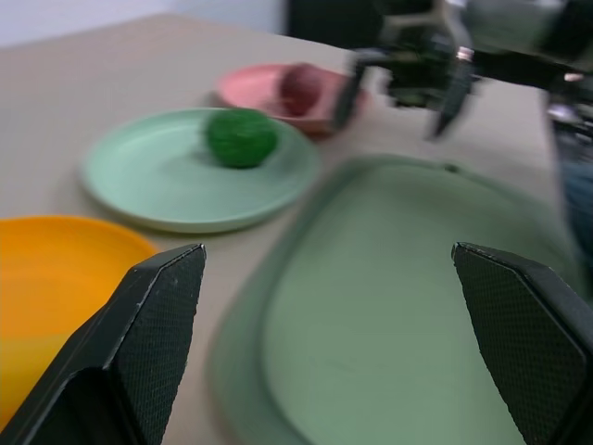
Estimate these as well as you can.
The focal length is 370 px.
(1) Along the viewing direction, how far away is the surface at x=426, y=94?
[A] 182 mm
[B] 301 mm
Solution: B
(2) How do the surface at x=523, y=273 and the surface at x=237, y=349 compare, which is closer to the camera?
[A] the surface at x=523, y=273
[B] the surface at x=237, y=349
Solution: A
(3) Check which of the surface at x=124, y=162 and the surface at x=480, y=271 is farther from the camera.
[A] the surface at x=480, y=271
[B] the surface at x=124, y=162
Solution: B
